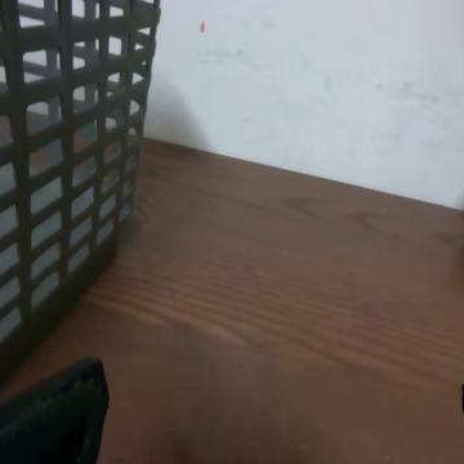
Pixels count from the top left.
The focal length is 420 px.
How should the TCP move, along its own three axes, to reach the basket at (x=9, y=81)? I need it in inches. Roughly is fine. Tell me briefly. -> It's 4 inches left, 2 inches up and 4 inches forward.
